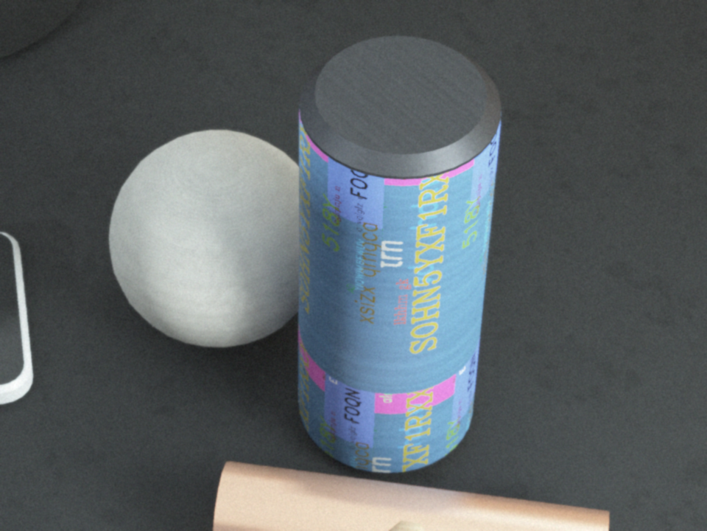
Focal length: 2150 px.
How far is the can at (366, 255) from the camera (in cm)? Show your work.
Real span ≈ 5.2 cm
Opposite edges: (299, 255), (487, 255)
Span in pixels = 487 - 299 = 188 px
Distance from the camera = focal length × real span / span in pixels = 2150 × 5.2 / 188 = 59.5 cm
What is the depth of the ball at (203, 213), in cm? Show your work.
Real span ≈ 6.5 cm
Opposite edges: (203, 131), (203, 346)
Span in pixels = 346 - 131 = 215 px
Distance from the camera = focal length × real span / span in pixels = 2150 × 6.5 / 215 = 65.0 cm
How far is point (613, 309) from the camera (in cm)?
68.9
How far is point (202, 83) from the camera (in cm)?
75.7
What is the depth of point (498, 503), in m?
0.606
